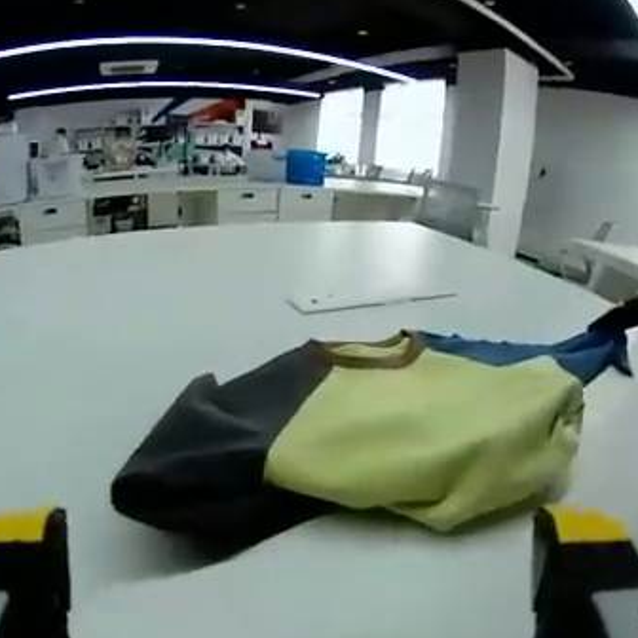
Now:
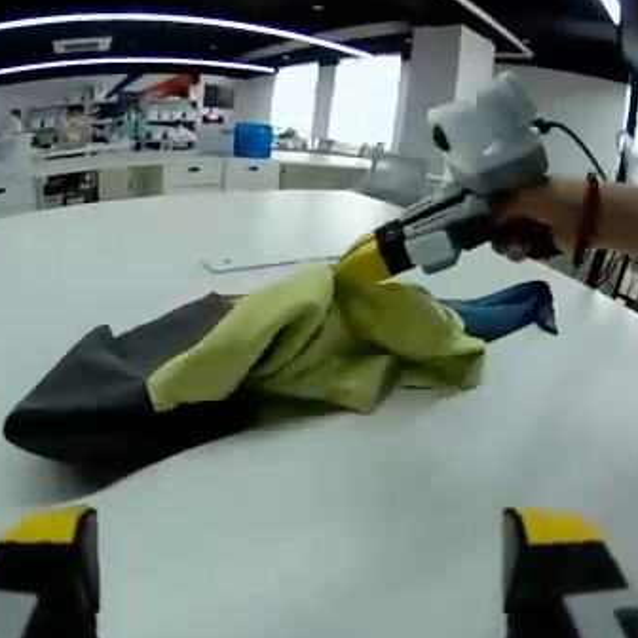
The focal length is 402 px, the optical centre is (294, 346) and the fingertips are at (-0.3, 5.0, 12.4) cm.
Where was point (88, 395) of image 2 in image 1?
[198, 457]
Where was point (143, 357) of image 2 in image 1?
[250, 412]
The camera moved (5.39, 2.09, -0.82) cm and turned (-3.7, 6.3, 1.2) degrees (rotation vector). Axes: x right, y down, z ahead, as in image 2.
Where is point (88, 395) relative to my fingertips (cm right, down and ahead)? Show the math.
In image 1: (198, 457)
Lens distortion: too large to triangulate
Depth ≈ 23.0 cm
Right of the camera ≈ -13.1 cm
Down from the camera ≈ 3.2 cm
Offset = (right, down, depth) - fingertips = (-13.1, 3.2, 23.0) - (-0.3, 5.0, 12.4) = (-12.8, -1.8, 10.6) cm
If I closed now, would that point be between the fingertips? no
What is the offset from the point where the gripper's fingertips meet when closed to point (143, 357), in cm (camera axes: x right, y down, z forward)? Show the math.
In image 1: (250, 412)
Lens distortion: too large to triangulate
Depth ≈ 31.2 cm
Right of the camera ≈ -12.4 cm
Down from the camera ≈ 1.0 cm
Offset = (right, down, depth) - fingertips = (-12.4, 1.0, 31.2) - (-0.3, 5.0, 12.4) = (-12.1, -4.0, 18.8) cm
If I closed now, would that point be between the fingertips? no
